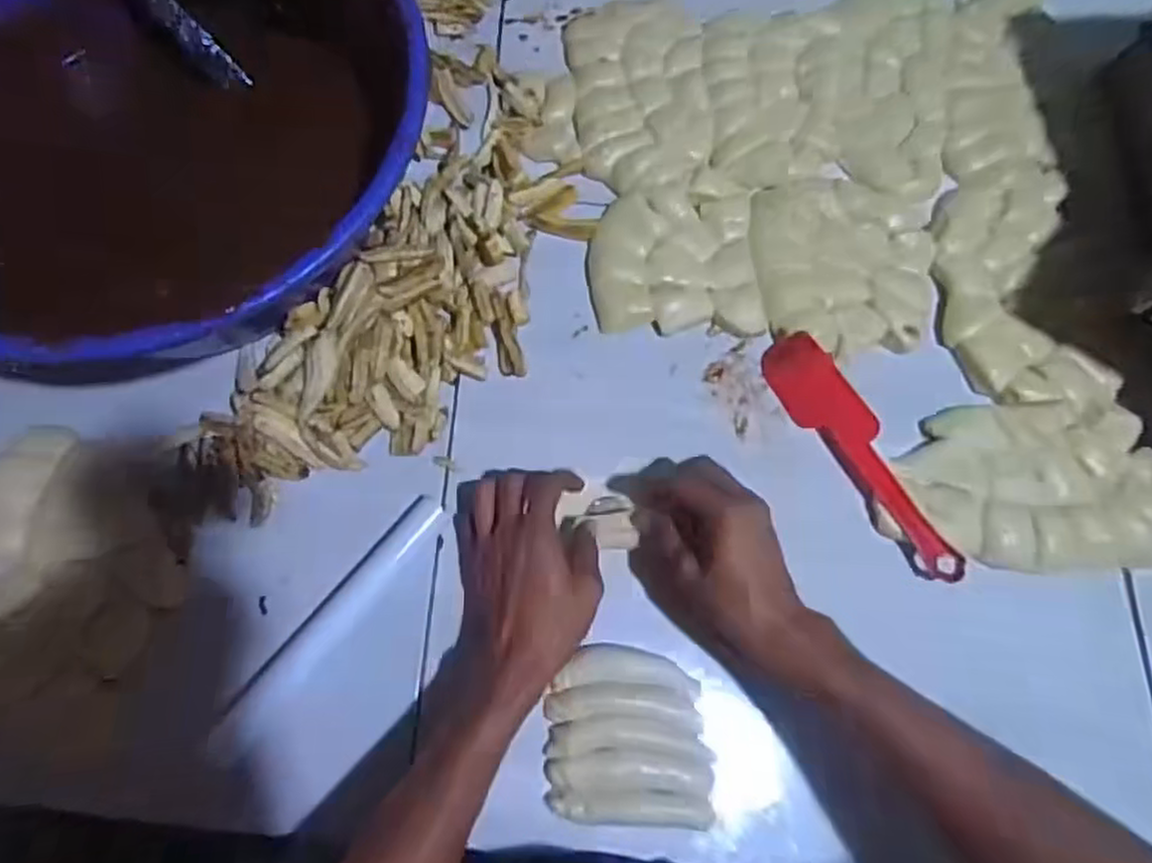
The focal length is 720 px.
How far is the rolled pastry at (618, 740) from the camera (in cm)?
46.7
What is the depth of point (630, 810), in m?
0.451
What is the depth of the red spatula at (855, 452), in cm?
53.7
